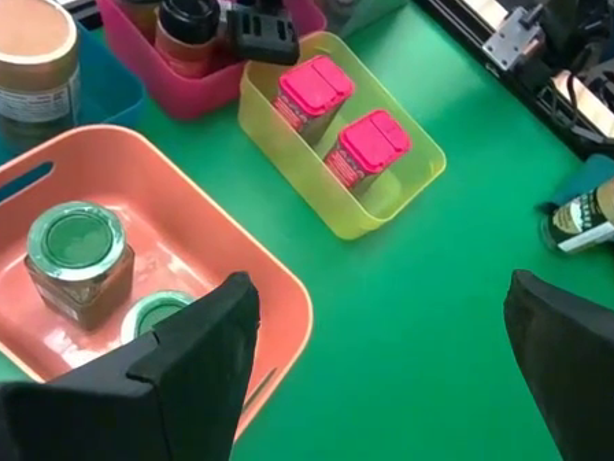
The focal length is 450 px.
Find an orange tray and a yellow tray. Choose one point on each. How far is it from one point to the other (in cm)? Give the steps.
Orange tray: pixel (99, 165), depth: about 31.4 cm
Yellow tray: pixel (352, 214), depth: about 39.8 cm
Difference in the image plane: about 18.6 cm
Depth difference = 39.8 - 31.4 = 8.4 cm
Total distance = sqrt(difference in the image plane^2 + depth difference^2) = sqrt(18.6^2 + 8.4^2) = 20.4 cm
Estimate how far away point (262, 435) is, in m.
0.33
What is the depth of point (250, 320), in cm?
9.5
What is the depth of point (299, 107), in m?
0.38
